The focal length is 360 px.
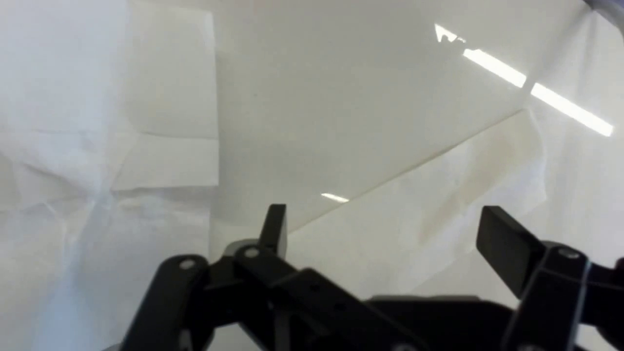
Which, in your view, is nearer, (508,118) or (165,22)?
(165,22)

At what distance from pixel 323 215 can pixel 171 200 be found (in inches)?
3.37

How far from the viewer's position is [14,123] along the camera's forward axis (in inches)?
6.01

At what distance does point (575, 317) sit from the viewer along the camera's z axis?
8.1cm

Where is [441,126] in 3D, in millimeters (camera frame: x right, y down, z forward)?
(86, -34, 242)

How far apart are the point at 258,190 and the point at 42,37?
0.385ft

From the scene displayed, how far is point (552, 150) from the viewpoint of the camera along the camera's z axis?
29.0 centimetres

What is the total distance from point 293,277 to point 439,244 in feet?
0.611

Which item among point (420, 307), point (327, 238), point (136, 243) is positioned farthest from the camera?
point (327, 238)

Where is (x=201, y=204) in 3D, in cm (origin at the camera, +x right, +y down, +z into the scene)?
(-5.9, 1.4, 18.6)

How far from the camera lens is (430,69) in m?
0.233

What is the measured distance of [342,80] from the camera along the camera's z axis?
0.688ft

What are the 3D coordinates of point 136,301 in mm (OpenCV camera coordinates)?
(-90, 62, 180)

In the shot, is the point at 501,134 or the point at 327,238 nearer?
the point at 327,238

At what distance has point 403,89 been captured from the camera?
0.227 m

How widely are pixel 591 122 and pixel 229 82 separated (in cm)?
30.3

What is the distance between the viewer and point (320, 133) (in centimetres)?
20.8

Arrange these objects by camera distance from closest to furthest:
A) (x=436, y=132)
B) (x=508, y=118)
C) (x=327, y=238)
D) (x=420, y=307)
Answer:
(x=420, y=307) < (x=327, y=238) < (x=436, y=132) < (x=508, y=118)

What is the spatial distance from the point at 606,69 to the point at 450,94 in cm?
17.1

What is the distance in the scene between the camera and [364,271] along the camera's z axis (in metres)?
0.232

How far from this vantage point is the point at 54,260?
165 millimetres

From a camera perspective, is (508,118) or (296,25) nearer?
(296,25)

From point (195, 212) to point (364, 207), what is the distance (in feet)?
0.333
